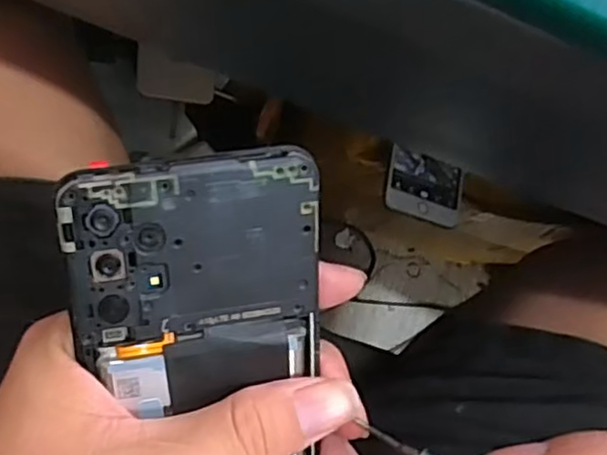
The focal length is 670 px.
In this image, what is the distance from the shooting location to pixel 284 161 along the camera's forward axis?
0.608ft

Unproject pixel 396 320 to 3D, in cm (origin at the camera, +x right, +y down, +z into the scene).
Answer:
(12.1, 13.3, 96.7)

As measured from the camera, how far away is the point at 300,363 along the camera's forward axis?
20.6cm

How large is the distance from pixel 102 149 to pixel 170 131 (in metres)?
0.229

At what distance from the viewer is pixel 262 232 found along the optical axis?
188 mm

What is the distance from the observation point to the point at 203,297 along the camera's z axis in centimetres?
18.8

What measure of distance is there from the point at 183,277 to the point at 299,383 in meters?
0.048

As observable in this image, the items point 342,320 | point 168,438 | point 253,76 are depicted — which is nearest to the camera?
point 168,438

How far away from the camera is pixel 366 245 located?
95.6 centimetres

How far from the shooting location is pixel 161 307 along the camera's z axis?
18.5cm

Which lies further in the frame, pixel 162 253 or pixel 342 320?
pixel 342 320

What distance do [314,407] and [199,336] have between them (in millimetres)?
40

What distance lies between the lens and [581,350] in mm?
513

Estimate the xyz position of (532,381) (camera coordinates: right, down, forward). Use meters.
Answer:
(0.152, 0.108, 0.492)

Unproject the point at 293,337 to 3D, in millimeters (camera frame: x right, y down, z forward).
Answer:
(-4, 34, 203)

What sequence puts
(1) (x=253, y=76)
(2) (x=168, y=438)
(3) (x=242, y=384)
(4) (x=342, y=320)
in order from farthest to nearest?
(4) (x=342, y=320)
(1) (x=253, y=76)
(3) (x=242, y=384)
(2) (x=168, y=438)

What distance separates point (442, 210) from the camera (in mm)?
627

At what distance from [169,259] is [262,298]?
3.0 centimetres

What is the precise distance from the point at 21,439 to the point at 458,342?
0.403m

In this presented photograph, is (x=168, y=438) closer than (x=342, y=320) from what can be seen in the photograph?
Yes

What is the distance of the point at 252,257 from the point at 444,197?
465 mm

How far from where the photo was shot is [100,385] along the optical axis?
0.602 feet
